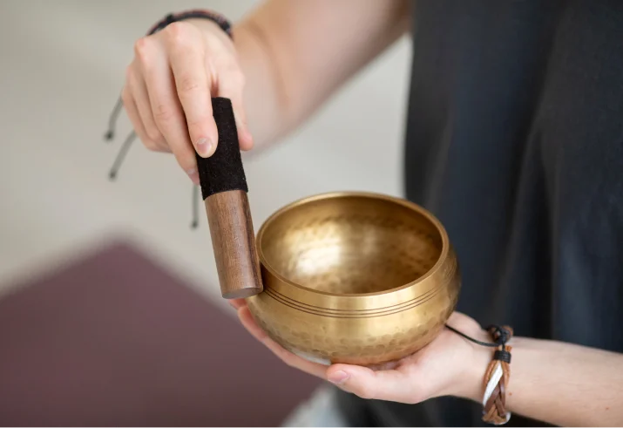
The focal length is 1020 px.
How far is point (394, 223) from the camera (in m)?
0.643
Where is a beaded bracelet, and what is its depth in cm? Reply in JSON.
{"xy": [191, 16], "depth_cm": 64.9}
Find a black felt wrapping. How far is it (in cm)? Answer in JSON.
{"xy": [224, 155], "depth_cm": 55.7}
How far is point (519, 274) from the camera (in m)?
0.664
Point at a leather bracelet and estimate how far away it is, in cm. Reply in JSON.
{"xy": [497, 378], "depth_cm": 58.1}
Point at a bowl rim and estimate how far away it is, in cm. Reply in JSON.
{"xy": [355, 194], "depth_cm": 63.6}
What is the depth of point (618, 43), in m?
0.590
